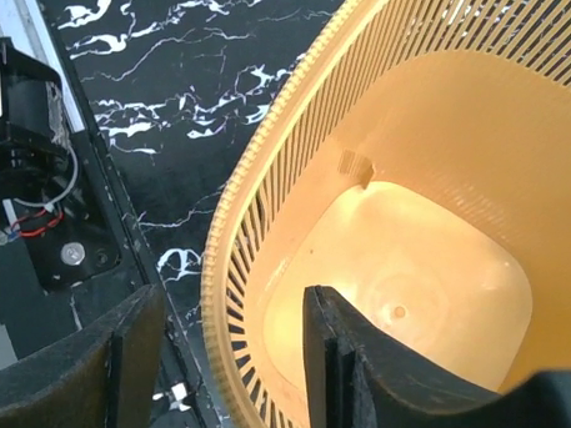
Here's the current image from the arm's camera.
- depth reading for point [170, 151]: 47.9 cm
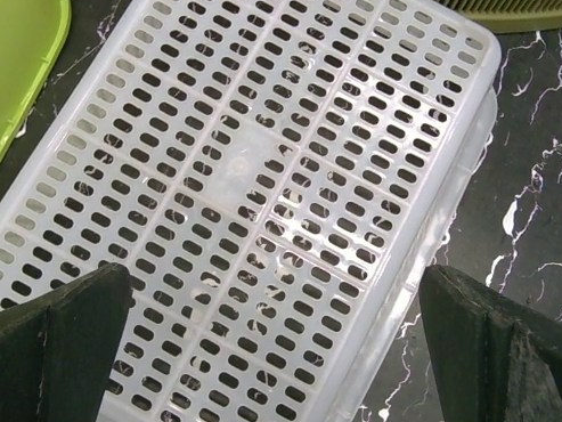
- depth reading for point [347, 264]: 24.9 cm
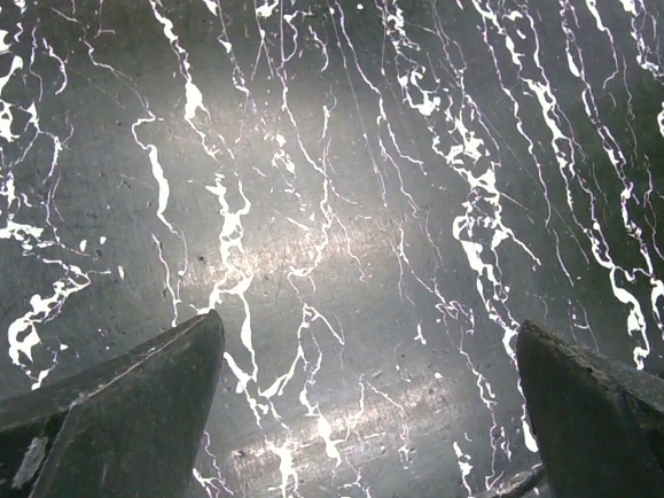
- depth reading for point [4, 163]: 33.2 cm
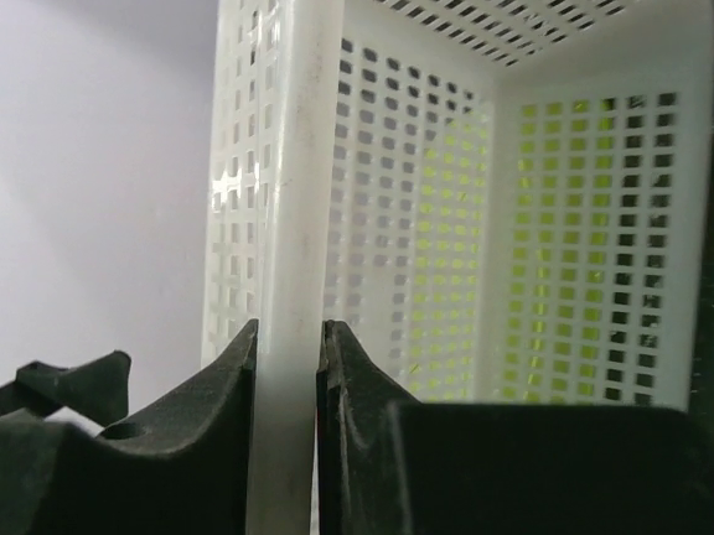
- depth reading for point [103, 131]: 74.8 cm
